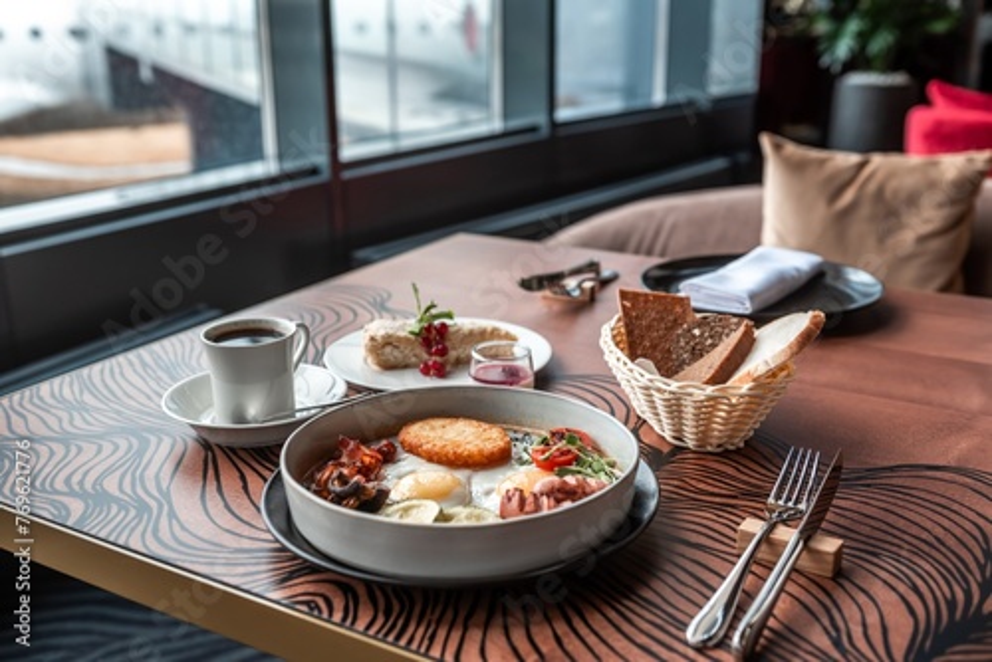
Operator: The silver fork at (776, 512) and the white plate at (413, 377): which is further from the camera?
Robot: The white plate, it's more distant.
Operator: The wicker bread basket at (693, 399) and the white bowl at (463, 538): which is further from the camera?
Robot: The wicker bread basket, it's more distant.
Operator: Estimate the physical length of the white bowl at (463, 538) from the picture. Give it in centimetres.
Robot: 22.1 cm end to end.
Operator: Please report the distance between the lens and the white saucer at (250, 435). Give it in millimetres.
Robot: About 1220 mm from the camera.
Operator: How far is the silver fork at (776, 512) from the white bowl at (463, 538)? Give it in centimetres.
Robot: ~23.7 cm
